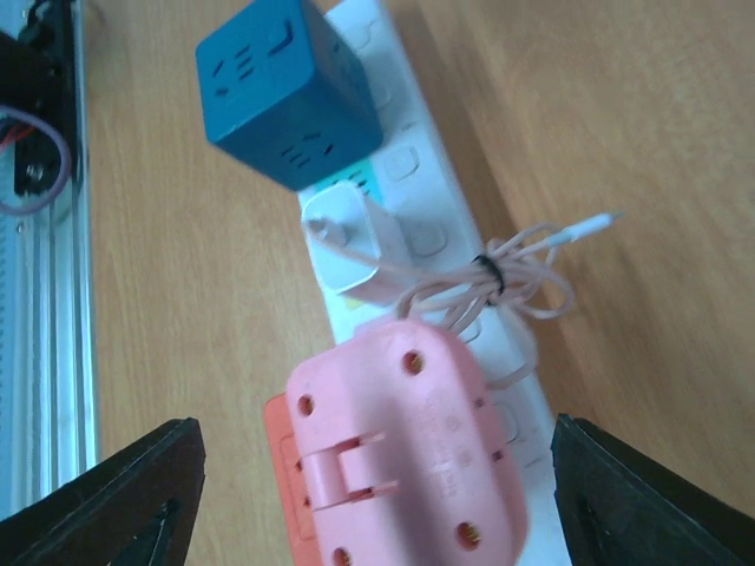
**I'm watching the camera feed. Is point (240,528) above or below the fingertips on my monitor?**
below

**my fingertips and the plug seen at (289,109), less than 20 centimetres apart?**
yes

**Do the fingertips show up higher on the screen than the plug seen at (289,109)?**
no

